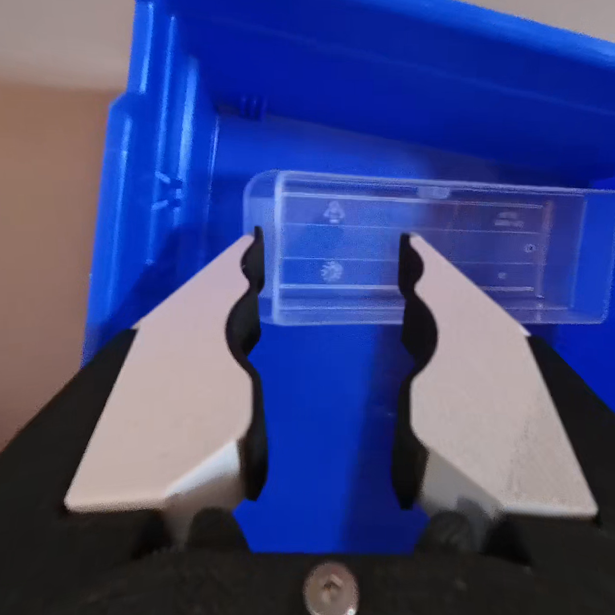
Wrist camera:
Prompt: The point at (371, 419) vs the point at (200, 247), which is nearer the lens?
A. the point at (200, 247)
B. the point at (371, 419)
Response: A

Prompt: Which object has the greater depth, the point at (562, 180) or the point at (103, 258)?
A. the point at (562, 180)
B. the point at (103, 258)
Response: A

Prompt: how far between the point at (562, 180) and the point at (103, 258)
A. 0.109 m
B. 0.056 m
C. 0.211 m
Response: C

